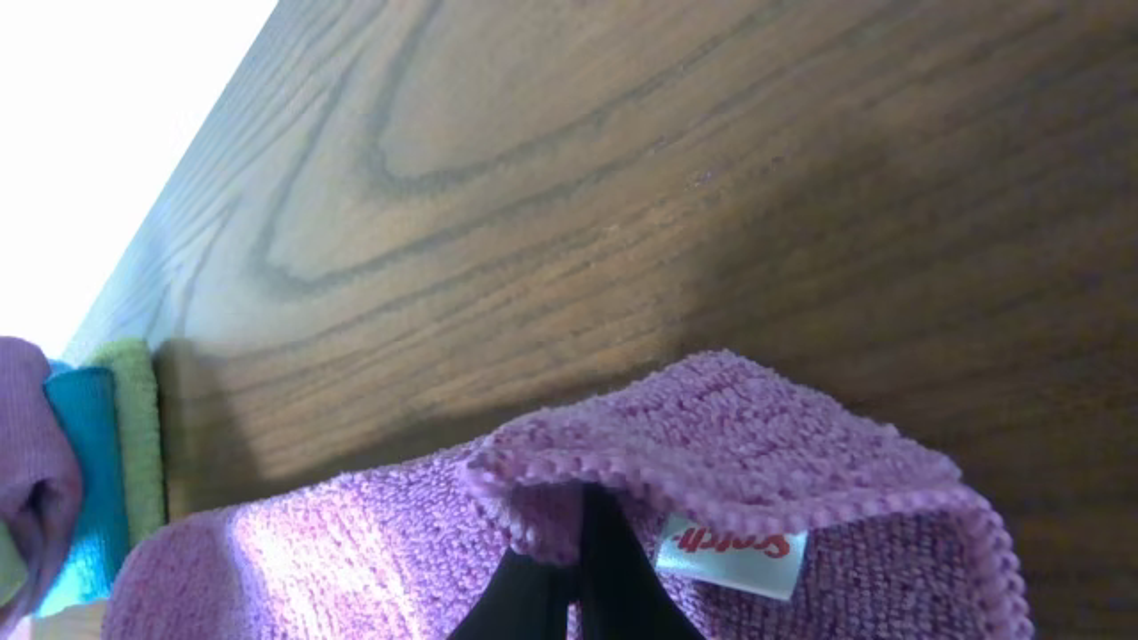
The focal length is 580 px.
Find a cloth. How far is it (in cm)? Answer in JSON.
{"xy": [41, 480], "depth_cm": 27.2}
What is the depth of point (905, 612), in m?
0.074
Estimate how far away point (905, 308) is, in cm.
8.0
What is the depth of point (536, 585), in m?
0.065
